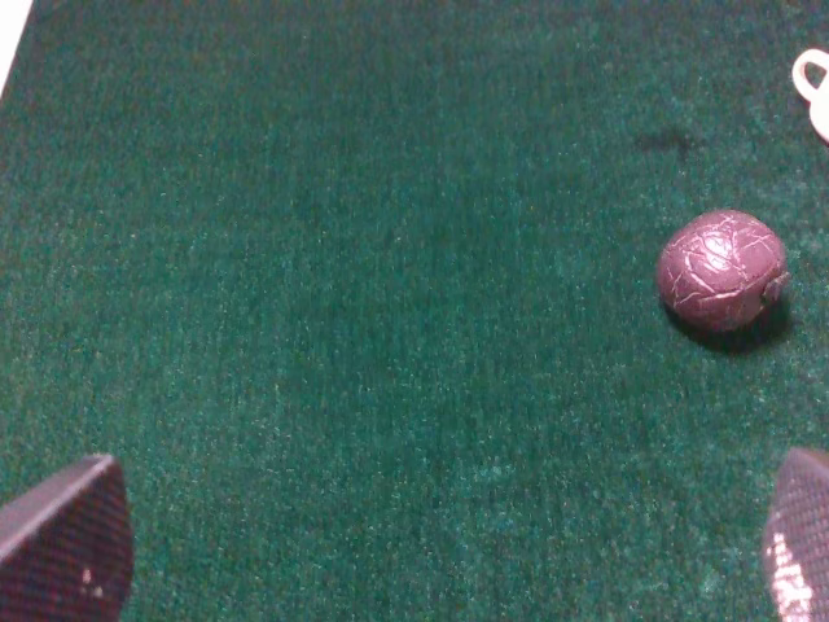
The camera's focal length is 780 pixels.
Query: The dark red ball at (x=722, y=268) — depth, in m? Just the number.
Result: 0.378
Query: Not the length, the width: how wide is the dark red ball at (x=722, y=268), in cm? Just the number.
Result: 6.0
